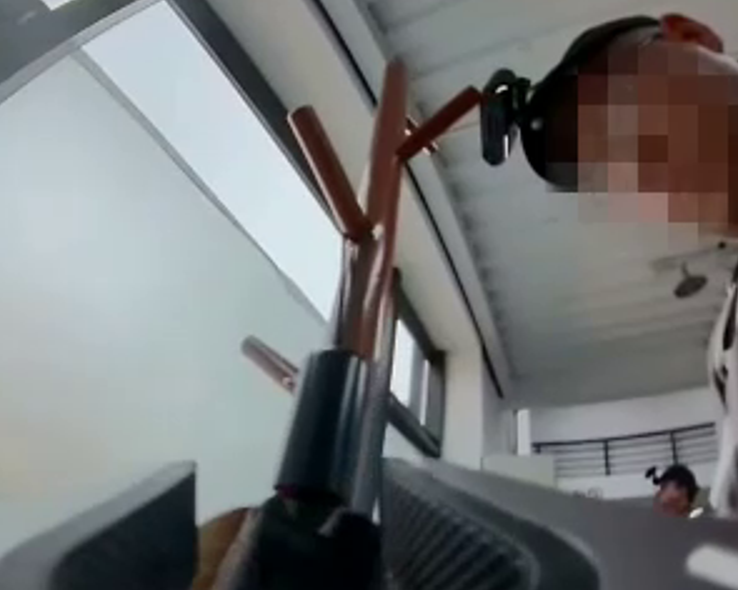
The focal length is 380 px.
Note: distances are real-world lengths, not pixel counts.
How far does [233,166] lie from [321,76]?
47.7 centimetres

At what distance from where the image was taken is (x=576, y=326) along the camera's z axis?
2.850m

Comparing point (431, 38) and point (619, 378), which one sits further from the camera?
point (619, 378)

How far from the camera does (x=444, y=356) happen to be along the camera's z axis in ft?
8.895

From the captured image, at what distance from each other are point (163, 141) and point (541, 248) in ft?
6.938

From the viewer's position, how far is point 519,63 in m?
1.432

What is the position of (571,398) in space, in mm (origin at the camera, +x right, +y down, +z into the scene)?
(1841, 924, 3316)

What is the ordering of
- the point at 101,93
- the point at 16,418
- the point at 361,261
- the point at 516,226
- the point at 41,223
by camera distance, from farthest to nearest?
the point at 516,226
the point at 101,93
the point at 41,223
the point at 16,418
the point at 361,261

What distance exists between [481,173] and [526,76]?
0.530 meters

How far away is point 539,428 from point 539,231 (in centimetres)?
628.2

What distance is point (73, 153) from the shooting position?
0.627m

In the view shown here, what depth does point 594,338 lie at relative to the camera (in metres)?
2.950

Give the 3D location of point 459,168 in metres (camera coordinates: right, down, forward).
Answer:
(0.467, -0.629, 1.882)

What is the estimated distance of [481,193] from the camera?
1.989 meters

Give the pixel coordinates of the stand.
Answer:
[376, 178]

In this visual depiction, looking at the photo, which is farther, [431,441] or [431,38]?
[431,441]

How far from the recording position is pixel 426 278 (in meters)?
2.108

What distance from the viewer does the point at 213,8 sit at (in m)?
1.036
